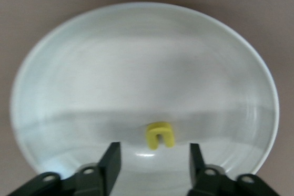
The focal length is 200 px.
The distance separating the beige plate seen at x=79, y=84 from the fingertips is 3.2 in.
